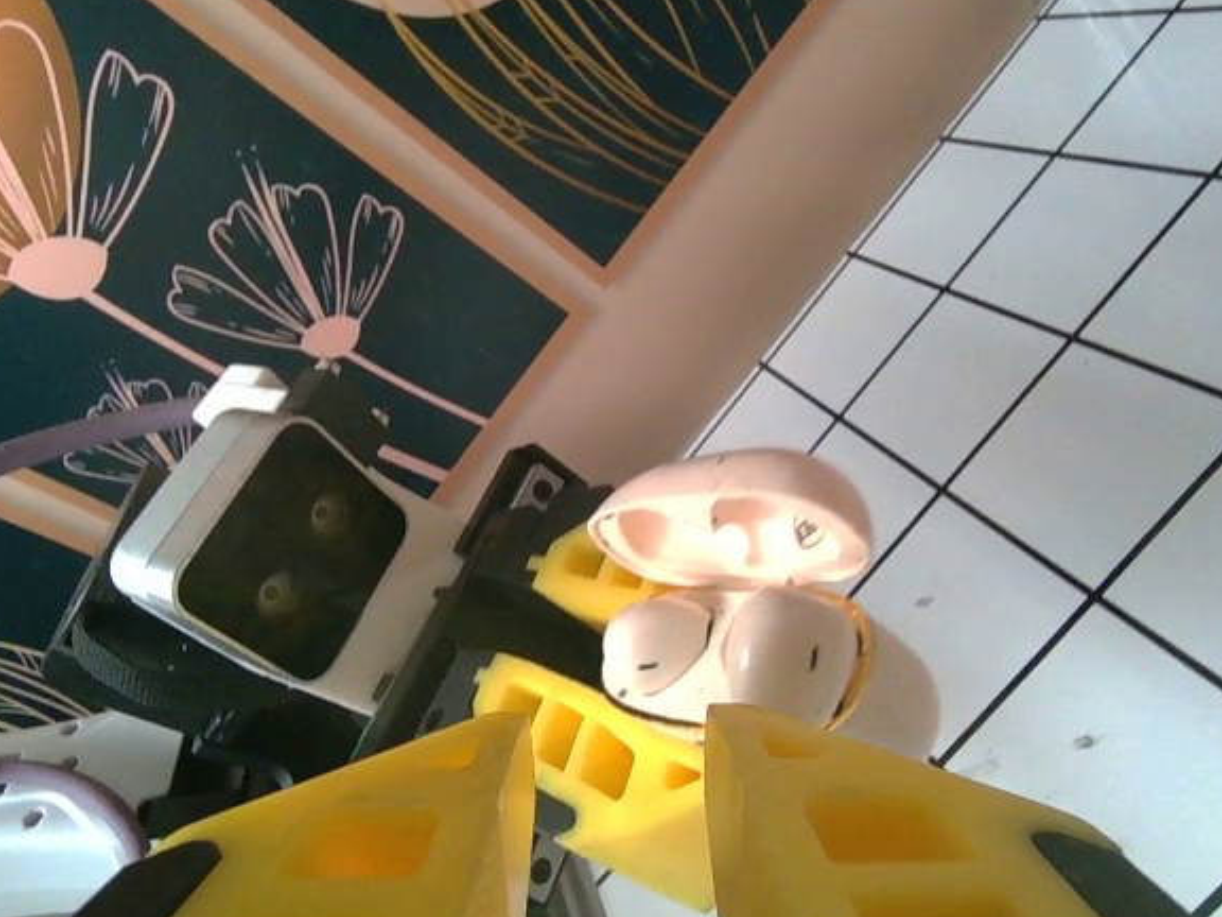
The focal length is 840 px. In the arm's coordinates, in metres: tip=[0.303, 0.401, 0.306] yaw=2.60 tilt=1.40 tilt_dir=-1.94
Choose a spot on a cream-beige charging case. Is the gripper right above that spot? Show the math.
Cream-beige charging case: at (747, 529)
Where the gripper would land: below the image
Offset right in the image ≈ 0.007 m
Offset up in the image ≈ 0.044 m
Image right, in the arm's axes = (cos(yaw), sin(yaw)) = (cos(2.60), sin(2.60)) = (-0.857, 0.516)
Image up, in the arm's axes = (-sin(yaw), cos(yaw)) = (-0.516, -0.857)
Move = offset right × image right + offset up × image up = 0.007 × (-0.857, 0.516) + 0.044 × (-0.516, -0.857) = (-0.029, -0.034) m
Target = tip + move = (0.303, 0.401) + (-0.029, -0.034) = (0.274, 0.367) m
Distance to move = √((-0.029)² + (-0.034)²) = 0.045 m
Lined up (within 0.02 m)? 0.045 ≥ 0.02, so no
